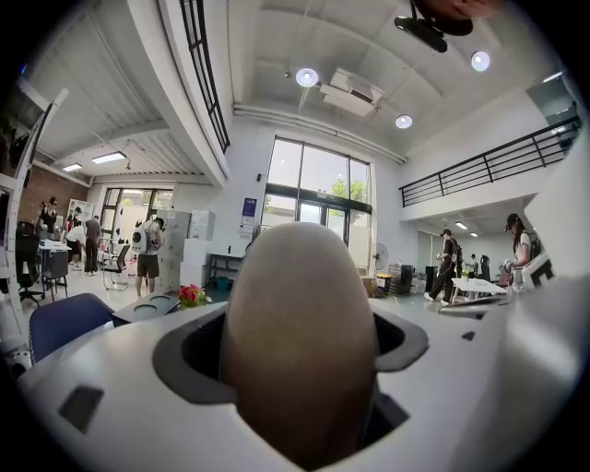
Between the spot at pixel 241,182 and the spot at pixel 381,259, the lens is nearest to the spot at pixel 241,182.
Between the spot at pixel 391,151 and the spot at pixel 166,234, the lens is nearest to the spot at pixel 166,234.
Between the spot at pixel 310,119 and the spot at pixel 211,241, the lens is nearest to the spot at pixel 211,241.
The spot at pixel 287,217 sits 3.72 metres from the camera.
